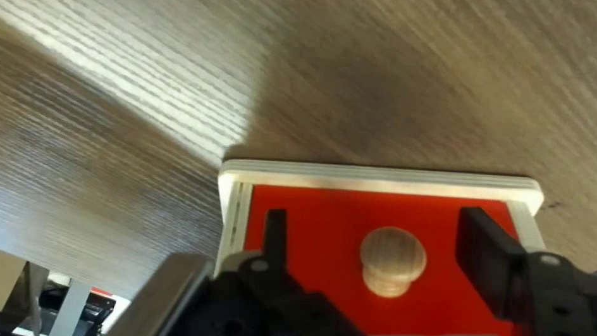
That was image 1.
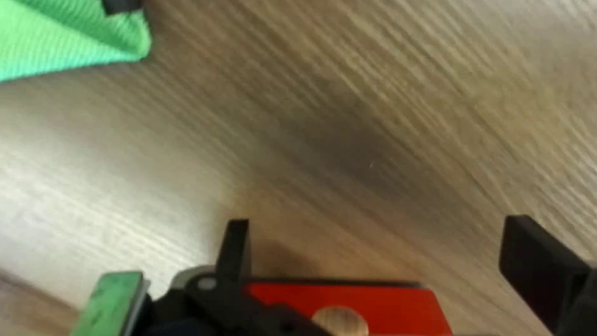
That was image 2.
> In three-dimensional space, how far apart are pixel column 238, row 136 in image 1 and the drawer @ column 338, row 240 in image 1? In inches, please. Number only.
2.6
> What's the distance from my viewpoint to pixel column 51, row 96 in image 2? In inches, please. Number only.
7.5
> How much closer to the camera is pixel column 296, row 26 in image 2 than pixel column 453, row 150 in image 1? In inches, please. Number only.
1.2
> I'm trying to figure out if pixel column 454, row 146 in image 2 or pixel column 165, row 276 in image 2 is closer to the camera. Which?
pixel column 454, row 146 in image 2
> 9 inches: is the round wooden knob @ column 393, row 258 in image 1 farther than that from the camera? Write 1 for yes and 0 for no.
0
